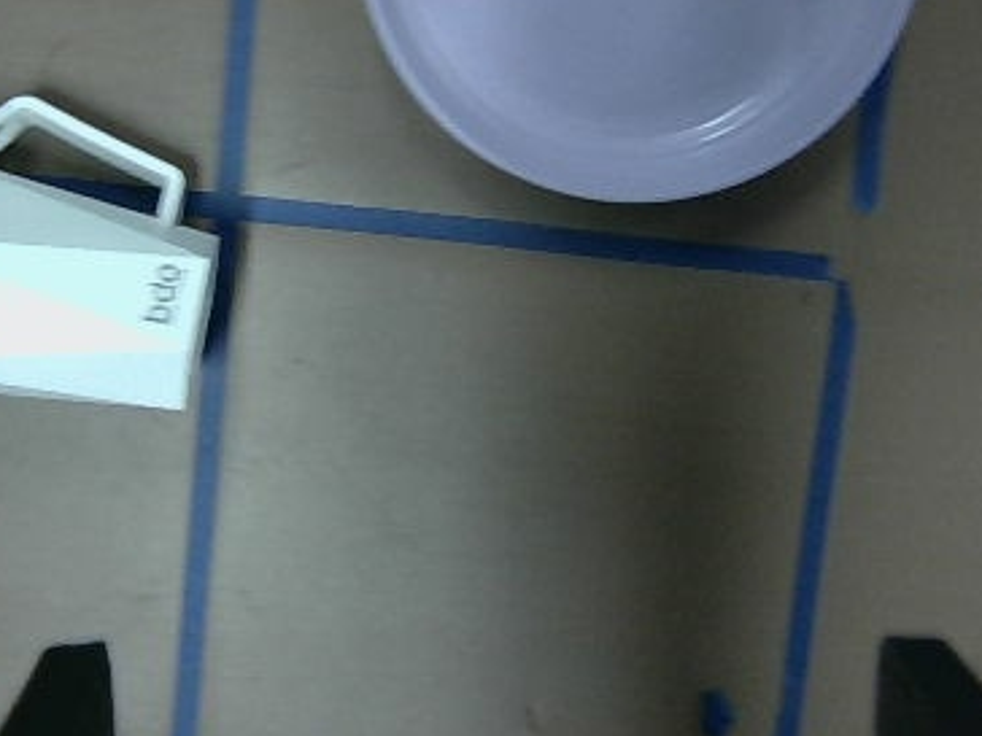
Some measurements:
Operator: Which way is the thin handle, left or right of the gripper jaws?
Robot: Left.
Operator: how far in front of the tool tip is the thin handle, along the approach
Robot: 0.311 m.
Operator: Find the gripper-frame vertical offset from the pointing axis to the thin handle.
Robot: 0.059 m up.
